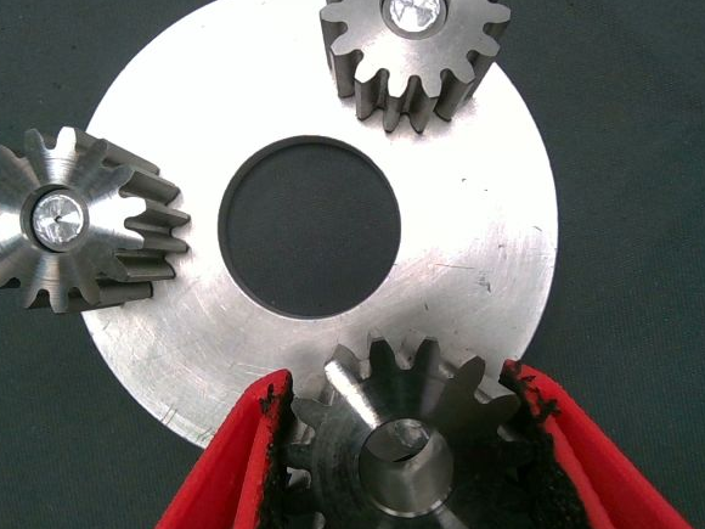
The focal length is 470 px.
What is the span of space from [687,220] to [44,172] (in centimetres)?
17.6

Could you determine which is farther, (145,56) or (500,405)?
(145,56)

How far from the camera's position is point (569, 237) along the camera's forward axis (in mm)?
139

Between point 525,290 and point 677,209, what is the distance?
55mm

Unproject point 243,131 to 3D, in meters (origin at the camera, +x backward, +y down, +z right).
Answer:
(-0.134, -0.038, -0.031)

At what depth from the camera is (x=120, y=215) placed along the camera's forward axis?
107 millimetres

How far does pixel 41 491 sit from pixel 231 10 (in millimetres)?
152

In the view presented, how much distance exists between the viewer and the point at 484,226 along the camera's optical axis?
0.437 feet

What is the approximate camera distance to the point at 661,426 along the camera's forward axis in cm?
13.9

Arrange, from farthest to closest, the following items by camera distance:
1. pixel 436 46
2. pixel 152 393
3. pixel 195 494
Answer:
1. pixel 152 393
2. pixel 436 46
3. pixel 195 494

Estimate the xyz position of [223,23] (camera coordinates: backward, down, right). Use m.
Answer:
(-0.133, -0.069, -0.037)

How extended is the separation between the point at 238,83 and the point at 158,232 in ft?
0.159

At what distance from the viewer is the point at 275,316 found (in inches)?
5.26

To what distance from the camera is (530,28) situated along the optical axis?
142 mm

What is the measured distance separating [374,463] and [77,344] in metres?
0.104

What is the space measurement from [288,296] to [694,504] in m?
0.137

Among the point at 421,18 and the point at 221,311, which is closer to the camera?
the point at 421,18

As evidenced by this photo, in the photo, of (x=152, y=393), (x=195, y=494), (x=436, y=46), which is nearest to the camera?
(x=195, y=494)

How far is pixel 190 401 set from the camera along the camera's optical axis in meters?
0.133

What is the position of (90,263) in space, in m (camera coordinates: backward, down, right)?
(-0.106, 0.000, -0.060)

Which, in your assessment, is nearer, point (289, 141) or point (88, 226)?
point (88, 226)

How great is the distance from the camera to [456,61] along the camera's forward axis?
10.6cm

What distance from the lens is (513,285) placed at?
0.133m
